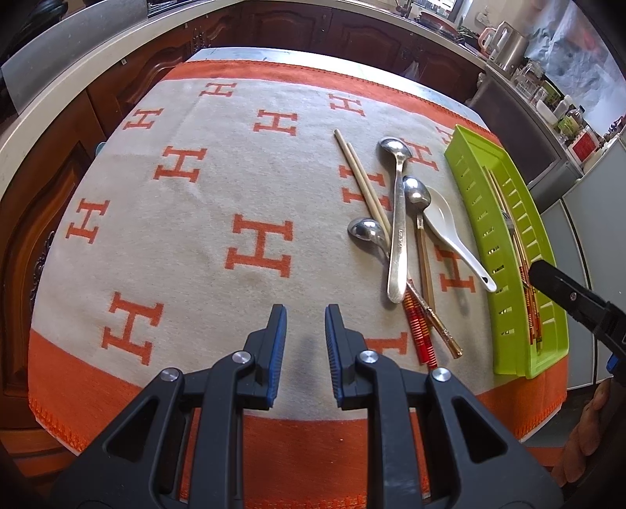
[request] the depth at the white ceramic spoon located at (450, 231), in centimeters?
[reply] Maybe 20.2 cm.
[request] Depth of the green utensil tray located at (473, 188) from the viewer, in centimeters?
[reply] That's 21.8 cm.
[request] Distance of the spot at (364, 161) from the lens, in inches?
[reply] Somewhere near 9.2 in.
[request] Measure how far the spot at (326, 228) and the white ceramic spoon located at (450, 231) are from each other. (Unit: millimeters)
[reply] They're about 123 mm apart.
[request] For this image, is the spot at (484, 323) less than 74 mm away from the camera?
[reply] no
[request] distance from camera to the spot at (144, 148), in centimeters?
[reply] About 19.8 cm from the camera.
